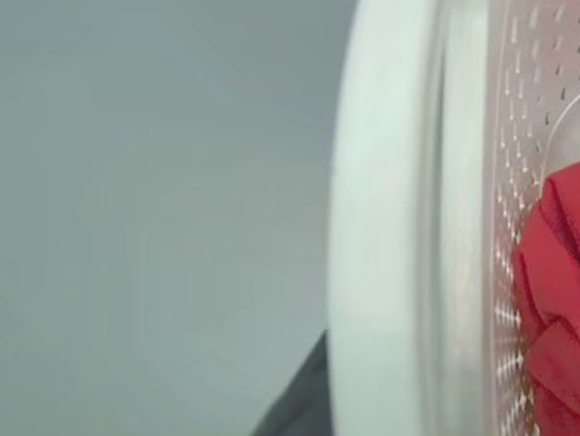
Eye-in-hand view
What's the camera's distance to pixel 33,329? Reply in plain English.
That's 295 mm.
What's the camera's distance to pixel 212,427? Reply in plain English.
That's 257 mm.
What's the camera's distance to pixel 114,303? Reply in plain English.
That's 288 mm.
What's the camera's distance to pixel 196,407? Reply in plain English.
That's 263 mm.
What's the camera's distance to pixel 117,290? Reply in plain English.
That's 290 mm.
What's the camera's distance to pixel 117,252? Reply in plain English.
That's 295 mm.
